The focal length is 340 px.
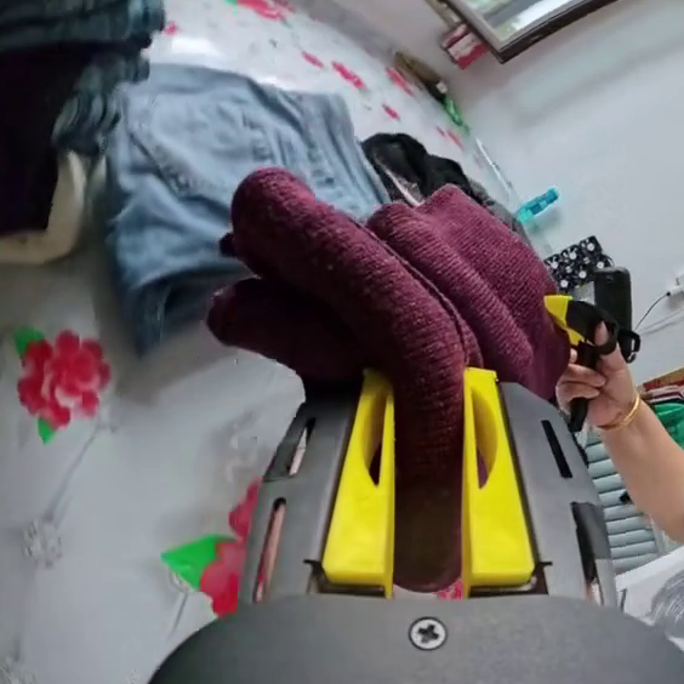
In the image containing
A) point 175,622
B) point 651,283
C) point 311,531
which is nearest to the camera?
point 311,531

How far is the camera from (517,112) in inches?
67.13

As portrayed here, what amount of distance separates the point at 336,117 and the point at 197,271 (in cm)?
39.6

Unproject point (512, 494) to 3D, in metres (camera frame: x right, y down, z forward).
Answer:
(0.039, 0.036, 0.068)

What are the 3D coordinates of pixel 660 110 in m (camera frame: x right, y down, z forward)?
(1.638, -1.394, 1.089)

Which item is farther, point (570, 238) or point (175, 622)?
point (570, 238)

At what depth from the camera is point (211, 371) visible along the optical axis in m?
0.402

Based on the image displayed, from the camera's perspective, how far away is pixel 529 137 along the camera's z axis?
5.592 ft

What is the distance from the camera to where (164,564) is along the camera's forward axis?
0.903 ft

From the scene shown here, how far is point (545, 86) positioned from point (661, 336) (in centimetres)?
172.0

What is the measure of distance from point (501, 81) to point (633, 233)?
4.280 ft

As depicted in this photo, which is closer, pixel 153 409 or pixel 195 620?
pixel 195 620

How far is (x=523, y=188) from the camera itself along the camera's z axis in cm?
182.5

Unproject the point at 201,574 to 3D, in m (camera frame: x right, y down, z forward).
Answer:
(-0.156, 0.223, 0.289)

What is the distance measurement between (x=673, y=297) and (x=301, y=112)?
2.063 meters

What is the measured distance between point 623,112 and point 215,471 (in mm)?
2412

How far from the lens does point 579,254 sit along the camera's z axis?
63.73 inches

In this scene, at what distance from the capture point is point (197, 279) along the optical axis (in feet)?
1.180

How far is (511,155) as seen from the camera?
1.823 m

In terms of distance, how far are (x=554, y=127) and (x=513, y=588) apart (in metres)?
2.366

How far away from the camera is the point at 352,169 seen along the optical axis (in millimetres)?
552

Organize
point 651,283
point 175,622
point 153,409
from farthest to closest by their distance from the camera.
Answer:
point 651,283, point 153,409, point 175,622

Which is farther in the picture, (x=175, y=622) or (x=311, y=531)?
(x=175, y=622)
